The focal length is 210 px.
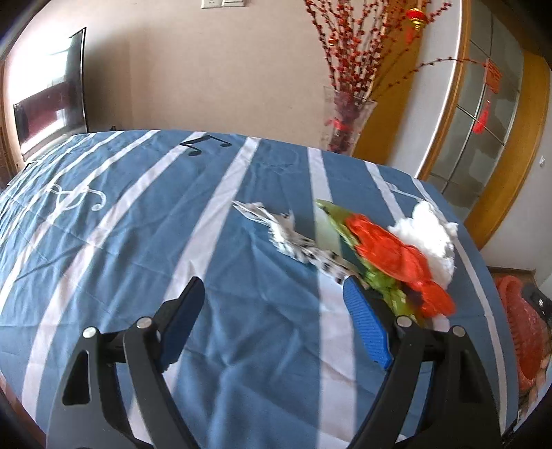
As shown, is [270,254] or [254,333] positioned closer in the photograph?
[254,333]

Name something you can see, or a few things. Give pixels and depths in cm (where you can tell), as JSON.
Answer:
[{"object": "red plastic bag", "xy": [393, 252], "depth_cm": 17.8}, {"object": "crumpled white bag", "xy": [428, 235], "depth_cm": 21.4}, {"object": "television", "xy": [52, 107]}, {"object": "green wrapper", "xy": [341, 216], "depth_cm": 22.9}, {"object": "basket", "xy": [521, 332]}, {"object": "blue striped tablecloth", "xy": [173, 207], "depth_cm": 23.7}]

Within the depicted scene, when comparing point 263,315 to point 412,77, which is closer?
point 263,315

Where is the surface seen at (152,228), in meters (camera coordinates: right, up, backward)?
(-0.135, -0.003, -0.207)

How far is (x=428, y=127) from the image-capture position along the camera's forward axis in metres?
0.666

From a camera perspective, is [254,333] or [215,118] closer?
[254,333]

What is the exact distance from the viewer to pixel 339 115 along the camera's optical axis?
43.4 cm

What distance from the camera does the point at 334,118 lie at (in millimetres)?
446

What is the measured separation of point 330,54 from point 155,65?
28.99 inches

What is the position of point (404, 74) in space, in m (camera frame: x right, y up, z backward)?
(0.487, 0.567, -0.531)

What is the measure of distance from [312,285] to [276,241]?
0.054 m

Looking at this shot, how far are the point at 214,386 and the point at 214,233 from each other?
0.148 meters

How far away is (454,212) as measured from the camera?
359mm

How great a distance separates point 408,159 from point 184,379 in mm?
1039

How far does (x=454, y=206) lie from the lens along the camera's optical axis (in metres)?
1.217

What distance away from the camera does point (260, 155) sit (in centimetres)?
37.2

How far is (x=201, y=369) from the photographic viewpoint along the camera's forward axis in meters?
0.118

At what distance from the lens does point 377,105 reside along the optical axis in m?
0.644
